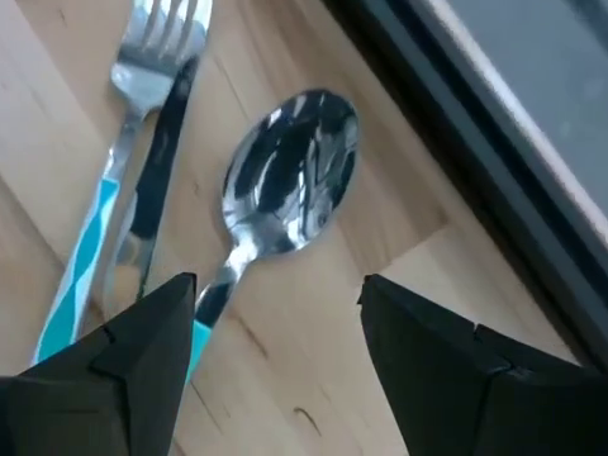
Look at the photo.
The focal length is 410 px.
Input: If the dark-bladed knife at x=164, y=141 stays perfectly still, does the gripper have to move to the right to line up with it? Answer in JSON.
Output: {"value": false}
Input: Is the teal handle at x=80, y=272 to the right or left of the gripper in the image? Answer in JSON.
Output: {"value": "left"}
